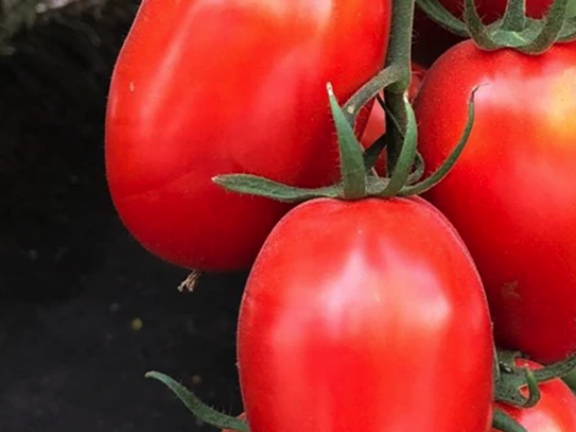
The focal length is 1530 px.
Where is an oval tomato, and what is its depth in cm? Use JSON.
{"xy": [368, 378], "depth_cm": 30.6}
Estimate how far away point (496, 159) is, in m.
0.33
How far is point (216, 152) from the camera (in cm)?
32.6
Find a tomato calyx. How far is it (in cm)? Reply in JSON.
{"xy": [362, 162], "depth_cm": 30.6}
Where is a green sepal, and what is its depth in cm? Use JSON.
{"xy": [274, 188], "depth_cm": 31.4}
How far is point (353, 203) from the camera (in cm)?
31.2
